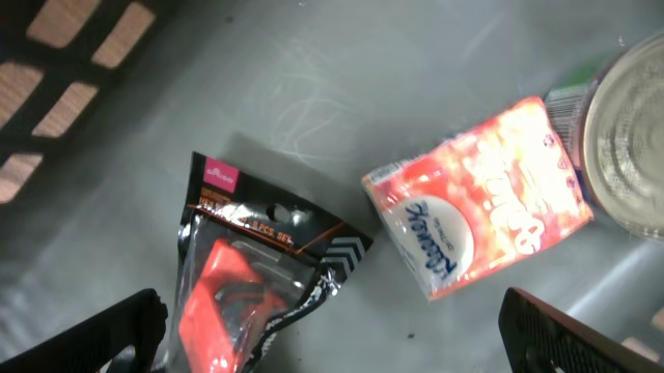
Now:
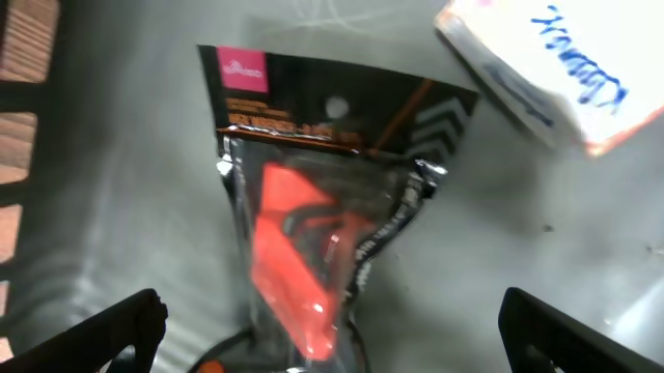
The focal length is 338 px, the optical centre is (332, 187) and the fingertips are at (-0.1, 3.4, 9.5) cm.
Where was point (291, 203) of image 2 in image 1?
[228, 276]
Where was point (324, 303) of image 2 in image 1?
[230, 360]
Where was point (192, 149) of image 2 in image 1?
[160, 210]
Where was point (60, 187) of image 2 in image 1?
[35, 207]
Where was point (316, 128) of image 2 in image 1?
[262, 226]
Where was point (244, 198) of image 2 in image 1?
[192, 263]
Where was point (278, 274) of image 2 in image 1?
[200, 330]
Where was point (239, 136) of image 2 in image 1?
[202, 214]
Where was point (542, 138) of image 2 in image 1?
[413, 274]
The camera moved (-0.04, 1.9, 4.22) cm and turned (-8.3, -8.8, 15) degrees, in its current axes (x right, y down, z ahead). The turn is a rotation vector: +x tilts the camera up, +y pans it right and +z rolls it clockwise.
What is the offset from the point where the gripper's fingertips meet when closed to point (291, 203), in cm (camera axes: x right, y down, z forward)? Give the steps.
Match in image 1: (228, 276)
Lens distortion: small
With the camera's turn undone = (228, 276) rotated by (8.3, 8.8, -15) degrees = (303, 240)
Shift in y = 240 − 203 = 37 px
Pixels from centre = 240 − 187 = 53 px
Depth = (focal length × move down − pixels from centre × move ahead) ÷ shift = (338 × 1.9 − 53 × 4.22) ÷ 37 = (642.2 − 223.66) ÷ 37 = 418.54 ÷ 37 = 11.3 cm
Right of the camera = (x − centre x) × depth ÷ focal length = (291 − 332) × 11.3 ÷ 338 = -1.4 cm
Down from the camera = (y − centre y) × depth ÷ focal length = (203 − 187) × 11.3 ÷ 338 = 0.5 cm
Offset = (right, down, depth) − fingertips = (-1.4, 0.5, 11.3) − (-0.1, 3.4, 9.5) = (-1.3, -2.9, 1.8) cm
Between the fingers? no
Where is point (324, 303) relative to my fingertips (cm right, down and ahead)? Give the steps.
Match in image 1: (230, 360)
Lens distortion: small
With the camera's turn undone = (230, 360) rotated by (8.3, 8.8, -15) degrees = (326, 311)
Shift in y = 311 − 303 = 8 px, too small to triangulate
Depth by eye ≈ 10.1 cm
Right of the camera = (x − centre x) × depth ÷ focal length = (324 − 332) × 10.1 ÷ 338 = -0.2 cm
Down from the camera = (y − centre y) × depth ÷ focal length = (303 − 187) × 10.1 ÷ 338 = 3.5 cm
Offset = (right, down, depth) − fingertips = (-0.2, 3.5, 10.1) − (-0.1, 3.4, 9.5) = (-0.1, 0.1, 0.6) cm
Between the fingers? yes
